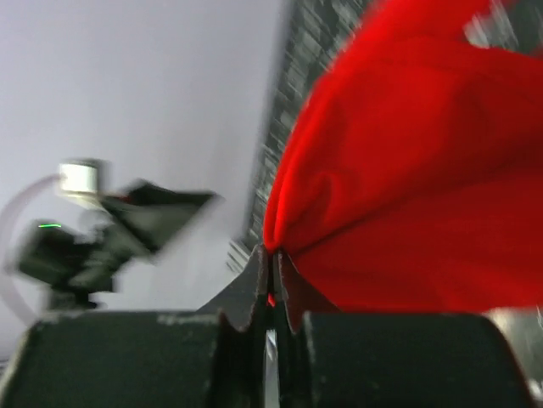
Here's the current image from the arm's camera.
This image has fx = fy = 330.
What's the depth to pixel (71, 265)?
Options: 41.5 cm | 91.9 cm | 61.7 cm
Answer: 41.5 cm
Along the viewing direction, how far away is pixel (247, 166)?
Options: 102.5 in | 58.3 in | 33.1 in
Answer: 33.1 in
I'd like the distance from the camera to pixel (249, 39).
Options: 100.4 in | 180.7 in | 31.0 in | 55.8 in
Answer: 31.0 in
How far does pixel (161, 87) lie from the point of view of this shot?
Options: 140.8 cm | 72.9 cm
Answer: 72.9 cm
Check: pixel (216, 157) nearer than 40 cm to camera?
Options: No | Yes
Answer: No
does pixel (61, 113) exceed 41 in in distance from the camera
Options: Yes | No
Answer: No
